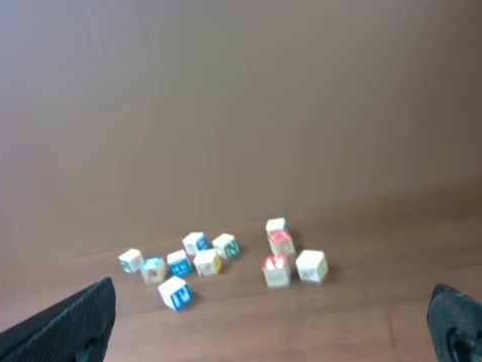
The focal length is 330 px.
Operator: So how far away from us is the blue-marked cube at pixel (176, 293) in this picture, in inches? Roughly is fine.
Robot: Close to 18in.
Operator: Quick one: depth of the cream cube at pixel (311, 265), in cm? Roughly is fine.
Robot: It's roughly 43cm from the lens.
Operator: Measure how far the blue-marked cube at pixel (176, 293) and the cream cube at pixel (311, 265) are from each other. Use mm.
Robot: The distance is about 194mm.
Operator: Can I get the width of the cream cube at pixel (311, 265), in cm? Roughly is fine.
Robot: It's about 4cm across.
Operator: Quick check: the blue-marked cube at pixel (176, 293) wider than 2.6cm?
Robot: yes
